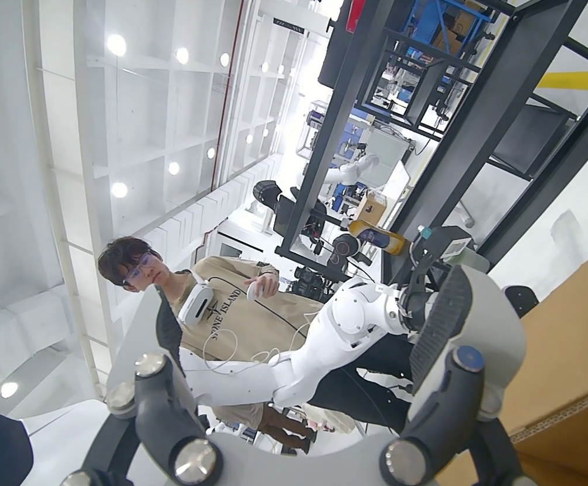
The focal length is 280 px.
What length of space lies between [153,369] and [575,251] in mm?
543

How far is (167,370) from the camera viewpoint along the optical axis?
0.255 ft

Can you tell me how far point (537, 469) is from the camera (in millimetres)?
188

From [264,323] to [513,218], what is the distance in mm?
946

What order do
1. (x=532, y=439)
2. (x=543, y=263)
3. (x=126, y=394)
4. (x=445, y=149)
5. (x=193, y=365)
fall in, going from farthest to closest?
(x=445, y=149)
(x=193, y=365)
(x=543, y=263)
(x=532, y=439)
(x=126, y=394)

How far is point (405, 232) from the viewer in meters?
0.86

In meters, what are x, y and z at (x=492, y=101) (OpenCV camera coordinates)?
(0.449, -0.323, 0.595)

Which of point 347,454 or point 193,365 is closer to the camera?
point 347,454

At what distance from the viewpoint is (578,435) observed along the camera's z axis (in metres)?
0.17

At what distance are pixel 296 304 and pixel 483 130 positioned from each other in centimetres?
78.9

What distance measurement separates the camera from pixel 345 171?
156.3 cm

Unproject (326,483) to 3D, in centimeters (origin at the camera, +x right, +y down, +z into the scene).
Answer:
(0.6, 4.9, 5.5)

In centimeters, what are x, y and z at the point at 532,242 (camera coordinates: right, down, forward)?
(43.2, -0.1, 47.1)

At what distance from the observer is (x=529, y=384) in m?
0.21

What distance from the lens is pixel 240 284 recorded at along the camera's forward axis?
1.08 metres

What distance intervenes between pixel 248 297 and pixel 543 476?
0.88 meters

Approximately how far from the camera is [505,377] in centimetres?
7.0

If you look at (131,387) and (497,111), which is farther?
(497,111)

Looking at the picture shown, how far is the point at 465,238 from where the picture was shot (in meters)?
0.37

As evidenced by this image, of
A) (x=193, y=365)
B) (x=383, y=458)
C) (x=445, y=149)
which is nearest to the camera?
(x=383, y=458)

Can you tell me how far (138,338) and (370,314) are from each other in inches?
15.50

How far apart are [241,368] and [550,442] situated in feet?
1.84

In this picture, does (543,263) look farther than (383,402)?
No
